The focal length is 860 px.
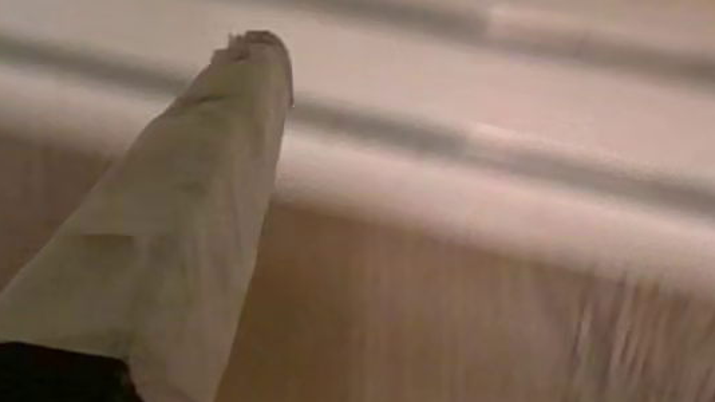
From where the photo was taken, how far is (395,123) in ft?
0.905

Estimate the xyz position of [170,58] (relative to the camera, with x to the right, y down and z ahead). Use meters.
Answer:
(-0.060, -0.048, 0.298)

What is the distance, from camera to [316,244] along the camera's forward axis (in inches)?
15.00

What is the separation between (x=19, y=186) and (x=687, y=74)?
1.032ft

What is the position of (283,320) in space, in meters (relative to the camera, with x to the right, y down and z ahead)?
(-0.031, 0.052, 0.400)

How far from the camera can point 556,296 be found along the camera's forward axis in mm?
347

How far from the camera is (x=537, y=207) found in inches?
10.54

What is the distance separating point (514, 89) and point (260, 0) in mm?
86

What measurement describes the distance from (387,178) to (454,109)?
34 mm

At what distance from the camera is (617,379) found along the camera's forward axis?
13.74 inches

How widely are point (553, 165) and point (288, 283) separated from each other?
16.5cm

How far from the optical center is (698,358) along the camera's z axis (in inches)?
13.11

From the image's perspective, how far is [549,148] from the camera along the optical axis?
258mm

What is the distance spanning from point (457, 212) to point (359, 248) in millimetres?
99

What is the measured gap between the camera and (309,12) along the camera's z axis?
27.3 cm

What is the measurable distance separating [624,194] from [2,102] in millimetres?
222

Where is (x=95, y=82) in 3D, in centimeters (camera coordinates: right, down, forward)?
(-8.8, -4.1, 31.3)

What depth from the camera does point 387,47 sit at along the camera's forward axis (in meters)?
0.267
